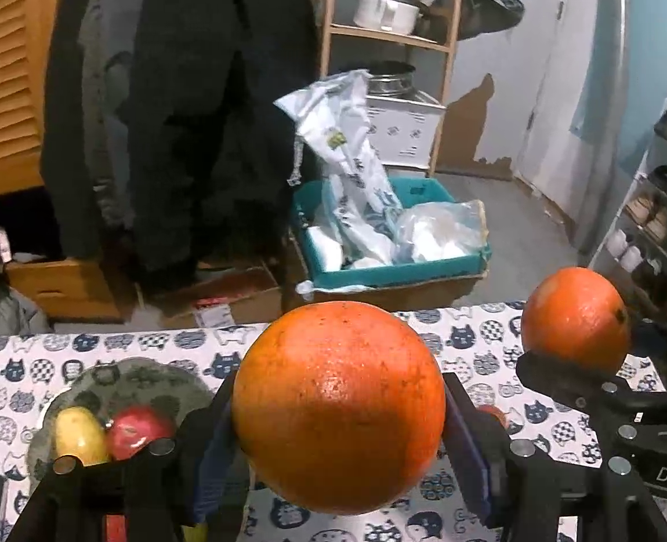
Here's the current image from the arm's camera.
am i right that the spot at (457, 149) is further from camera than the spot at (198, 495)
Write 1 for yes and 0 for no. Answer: 1
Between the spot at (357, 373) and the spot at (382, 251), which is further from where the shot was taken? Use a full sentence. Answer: Between the spot at (382, 251) and the spot at (357, 373), the greater distance from the camera belongs to the spot at (382, 251).
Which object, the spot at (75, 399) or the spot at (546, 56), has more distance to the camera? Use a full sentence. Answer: Of the spot at (75, 399) and the spot at (546, 56), the camera is farther from the spot at (546, 56).
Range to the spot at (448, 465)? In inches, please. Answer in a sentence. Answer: The distance from the camera to the spot at (448, 465) comes out to 13.0 inches.
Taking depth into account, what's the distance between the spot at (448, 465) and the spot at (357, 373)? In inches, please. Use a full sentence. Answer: The straight-line distance between the spot at (448, 465) and the spot at (357, 373) is 13.1 inches.
